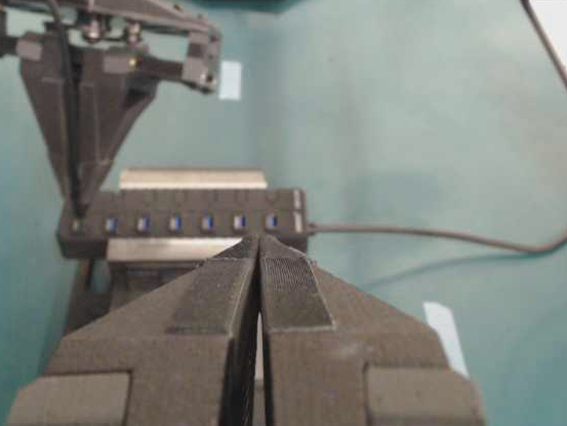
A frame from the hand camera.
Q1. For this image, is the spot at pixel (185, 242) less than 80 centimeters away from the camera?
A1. Yes

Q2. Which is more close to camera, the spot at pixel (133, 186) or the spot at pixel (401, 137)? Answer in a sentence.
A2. The nearer to the camera, of the spot at pixel (133, 186) and the spot at pixel (401, 137), is the spot at pixel (133, 186).

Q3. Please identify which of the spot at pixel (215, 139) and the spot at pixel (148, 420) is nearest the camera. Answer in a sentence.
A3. Looking at the spot at pixel (215, 139) and the spot at pixel (148, 420), the camera sits closer to the spot at pixel (148, 420).

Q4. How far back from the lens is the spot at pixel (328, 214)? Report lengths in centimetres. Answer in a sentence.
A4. The distance between the lens and the spot at pixel (328, 214) is 51.6 centimeters.

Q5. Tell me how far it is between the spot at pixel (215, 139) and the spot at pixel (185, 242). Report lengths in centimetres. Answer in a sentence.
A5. distance from the spot at pixel (215, 139) to the spot at pixel (185, 242) is roughly 17.6 centimeters

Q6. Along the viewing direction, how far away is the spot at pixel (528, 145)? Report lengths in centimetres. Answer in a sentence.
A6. From the lens, the spot at pixel (528, 145) is about 58.3 centimeters away.

